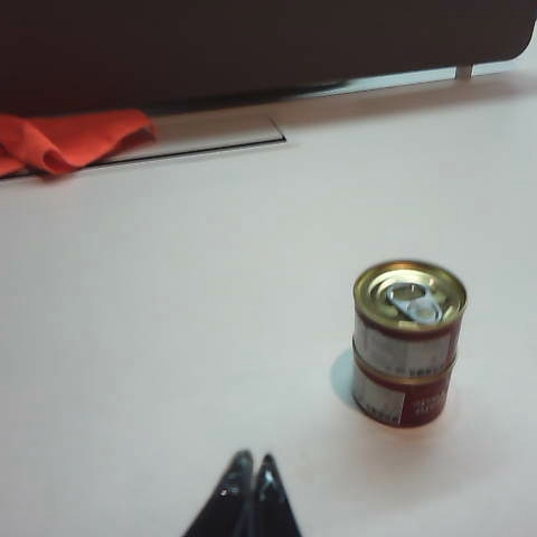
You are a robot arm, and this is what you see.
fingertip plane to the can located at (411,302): 136 mm.
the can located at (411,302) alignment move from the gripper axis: Right by 58 mm, then down by 49 mm.
